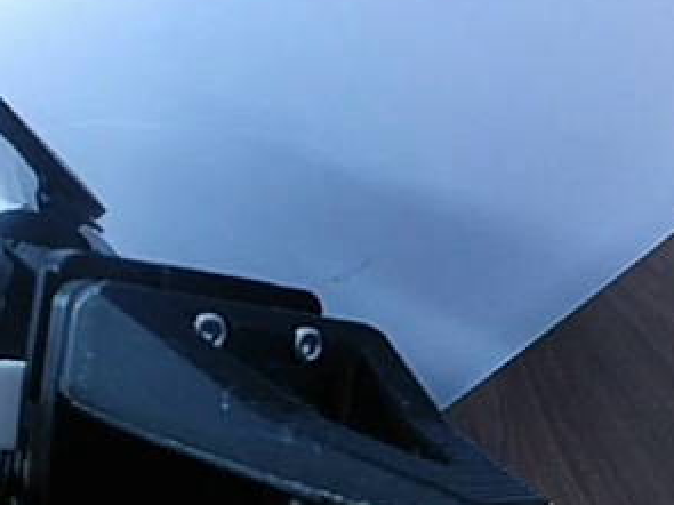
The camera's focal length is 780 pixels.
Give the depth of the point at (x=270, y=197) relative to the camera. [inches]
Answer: Maybe 27.3 inches.
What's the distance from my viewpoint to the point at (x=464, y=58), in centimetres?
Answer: I'd estimate 66.1 centimetres.
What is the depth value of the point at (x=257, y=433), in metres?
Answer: 0.104 metres, roughly.
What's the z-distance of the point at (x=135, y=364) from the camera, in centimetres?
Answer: That's 11.6 centimetres.
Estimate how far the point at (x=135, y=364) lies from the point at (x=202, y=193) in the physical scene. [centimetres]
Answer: About 58.3 centimetres, straight-line.
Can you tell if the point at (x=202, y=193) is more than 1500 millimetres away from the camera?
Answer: no
